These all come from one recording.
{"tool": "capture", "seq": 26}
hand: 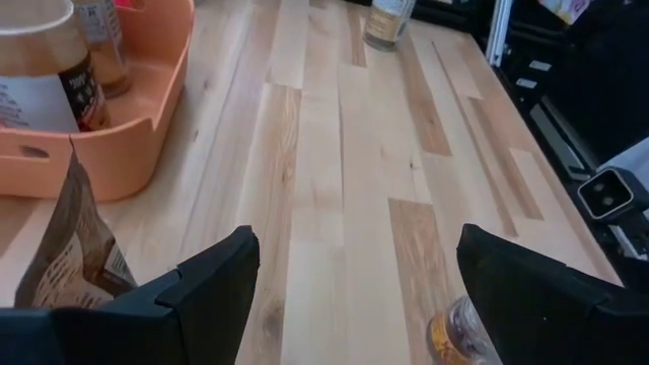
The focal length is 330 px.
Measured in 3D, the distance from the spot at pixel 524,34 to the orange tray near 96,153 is 0.763 meters.
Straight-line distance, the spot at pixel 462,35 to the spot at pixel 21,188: 0.686 meters.
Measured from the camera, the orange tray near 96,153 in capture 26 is 0.189 meters away.
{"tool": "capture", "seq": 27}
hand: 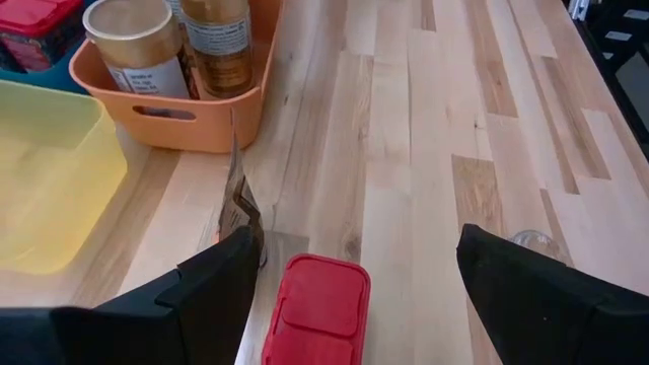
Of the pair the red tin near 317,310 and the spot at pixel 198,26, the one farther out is the spot at pixel 198,26.
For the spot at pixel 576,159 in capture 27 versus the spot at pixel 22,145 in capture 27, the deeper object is the spot at pixel 576,159 in capture 27.
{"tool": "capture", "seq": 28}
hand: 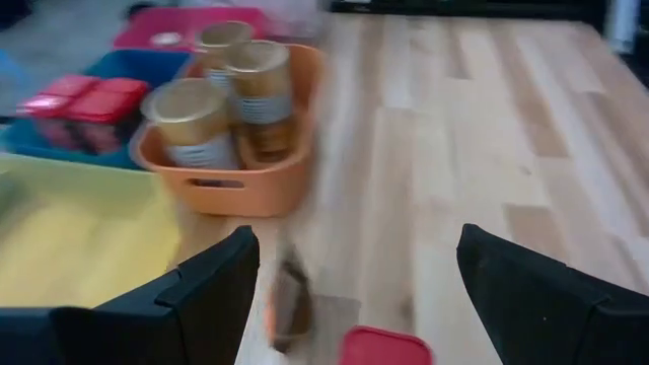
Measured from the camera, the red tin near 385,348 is 0.168 meters away.
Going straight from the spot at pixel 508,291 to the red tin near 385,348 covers 0.107 meters.
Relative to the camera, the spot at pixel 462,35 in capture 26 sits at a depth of 0.628 meters.
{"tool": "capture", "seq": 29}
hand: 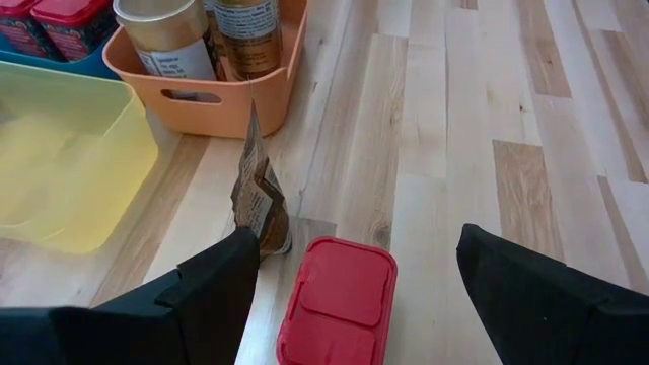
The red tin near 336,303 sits 0.155 meters from the camera.
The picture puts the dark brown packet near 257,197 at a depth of 0.207 meters.
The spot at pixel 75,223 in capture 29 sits 0.224 meters from the camera.
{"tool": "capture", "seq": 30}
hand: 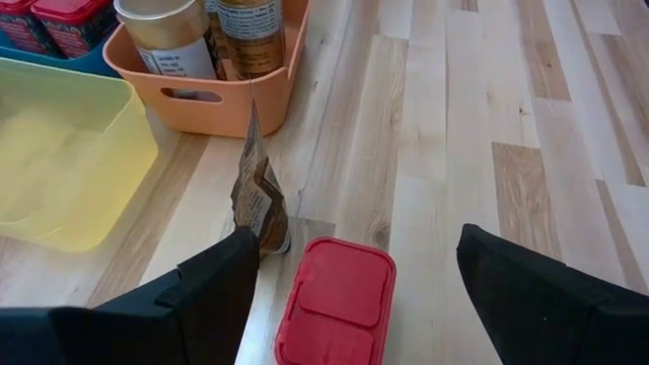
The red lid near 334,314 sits 0.152 meters from the camera.
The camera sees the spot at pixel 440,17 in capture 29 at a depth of 0.426 meters.
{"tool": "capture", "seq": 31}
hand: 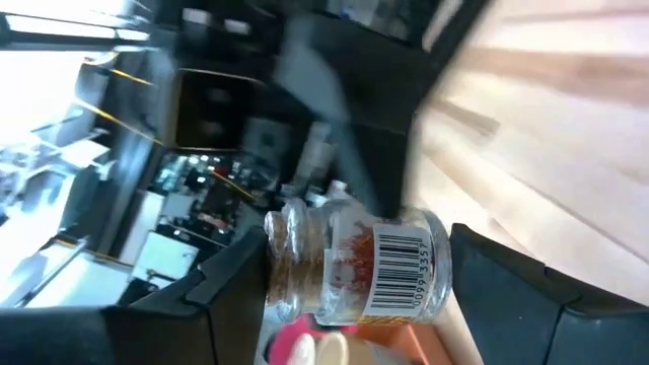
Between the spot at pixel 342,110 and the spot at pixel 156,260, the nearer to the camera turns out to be the spot at pixel 342,110.
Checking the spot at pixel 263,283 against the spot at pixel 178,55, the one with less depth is the spot at pixel 263,283.
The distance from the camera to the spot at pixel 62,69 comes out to 3.355 meters.
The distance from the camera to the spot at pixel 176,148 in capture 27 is 0.306 meters.
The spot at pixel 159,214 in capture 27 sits 0.276 meters from the camera.
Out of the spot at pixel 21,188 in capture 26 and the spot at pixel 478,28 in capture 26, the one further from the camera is the spot at pixel 478,28 in capture 26.
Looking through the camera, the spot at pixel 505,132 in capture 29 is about 0.322 meters away.
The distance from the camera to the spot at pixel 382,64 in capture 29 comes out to 0.374 meters.
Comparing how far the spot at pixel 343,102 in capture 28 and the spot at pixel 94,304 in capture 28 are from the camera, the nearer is the spot at pixel 94,304 in capture 28.
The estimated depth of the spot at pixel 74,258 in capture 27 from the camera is 0.249 meters.
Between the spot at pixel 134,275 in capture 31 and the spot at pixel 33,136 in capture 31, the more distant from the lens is the spot at pixel 134,275 in capture 31.
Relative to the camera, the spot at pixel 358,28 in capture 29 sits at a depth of 0.410 meters.
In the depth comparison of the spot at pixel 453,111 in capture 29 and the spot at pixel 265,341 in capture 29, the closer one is the spot at pixel 265,341 in capture 29.
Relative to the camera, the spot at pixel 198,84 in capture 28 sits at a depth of 0.272 meters.
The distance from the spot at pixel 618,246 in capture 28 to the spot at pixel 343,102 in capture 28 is 0.332 meters.
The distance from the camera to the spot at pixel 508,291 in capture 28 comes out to 0.079 meters.
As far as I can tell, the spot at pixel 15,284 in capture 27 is 0.236 meters from the camera.
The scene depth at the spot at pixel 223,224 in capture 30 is 0.265 meters.
